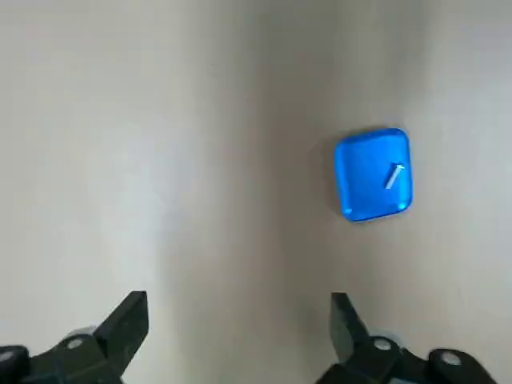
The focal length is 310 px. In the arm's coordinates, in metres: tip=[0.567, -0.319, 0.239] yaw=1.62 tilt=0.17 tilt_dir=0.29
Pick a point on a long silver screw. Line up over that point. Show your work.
Long silver screw: pixel (392, 177)
Going straight down, the gripper lands at: (246, 180)
Offset right in the image ≈ 0.173 m
Offset up in the image ≈ 0.010 m
Image right, in the arm's axes = (cos(yaw), sin(yaw)) = (cos(1.62), sin(1.62)) = (-0.049, 0.999)
Image up, in the arm's axes = (-sin(yaw), cos(yaw)) = (-0.999, -0.049)
Move = offset right × image right + offset up × image up = 0.173 × (-0.049, 0.999) + 0.010 × (-0.999, -0.049) = (-0.018, 0.172) m
Target = tip + move = (0.567, -0.319) + (-0.018, 0.172) = (0.549, -0.147) m
Distance to move = √((-0.018)² + 0.172²) = 0.173 m
Lined up already (within 0.02 m)? 0.173 ≥ 0.02, so no
